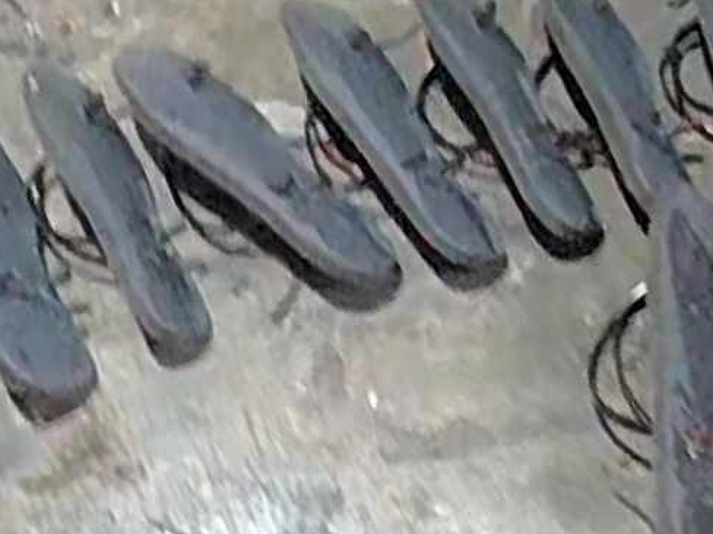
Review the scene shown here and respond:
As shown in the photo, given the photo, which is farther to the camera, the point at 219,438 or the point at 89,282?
the point at 89,282

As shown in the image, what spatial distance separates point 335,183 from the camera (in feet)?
2.626

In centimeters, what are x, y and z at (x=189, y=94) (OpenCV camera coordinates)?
(-11.9, -12.4, 81.2)

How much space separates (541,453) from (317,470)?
0.134 m

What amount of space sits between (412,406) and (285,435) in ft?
0.264

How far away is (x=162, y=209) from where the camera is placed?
2.624 ft

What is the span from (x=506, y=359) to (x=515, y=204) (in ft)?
0.411

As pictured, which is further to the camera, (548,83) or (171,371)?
(548,83)

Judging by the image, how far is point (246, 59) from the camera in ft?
2.926

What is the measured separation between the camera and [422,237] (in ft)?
2.440

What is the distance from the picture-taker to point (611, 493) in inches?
26.13

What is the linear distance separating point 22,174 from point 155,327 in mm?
185

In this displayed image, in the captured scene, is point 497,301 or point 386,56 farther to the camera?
point 386,56

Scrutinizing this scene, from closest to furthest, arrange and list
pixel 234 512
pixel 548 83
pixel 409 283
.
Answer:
pixel 234 512 → pixel 409 283 → pixel 548 83

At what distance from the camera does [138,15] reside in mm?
926

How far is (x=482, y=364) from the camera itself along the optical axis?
2.334 feet

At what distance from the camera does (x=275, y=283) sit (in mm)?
760

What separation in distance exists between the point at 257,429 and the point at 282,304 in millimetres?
92

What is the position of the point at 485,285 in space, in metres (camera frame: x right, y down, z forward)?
(0.084, 0.012, 0.735)

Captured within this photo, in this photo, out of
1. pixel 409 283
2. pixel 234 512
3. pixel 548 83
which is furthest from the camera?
pixel 548 83

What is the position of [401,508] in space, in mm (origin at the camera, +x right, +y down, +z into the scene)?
(26, 142, 666)

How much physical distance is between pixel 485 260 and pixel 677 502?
0.665 ft

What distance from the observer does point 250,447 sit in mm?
691
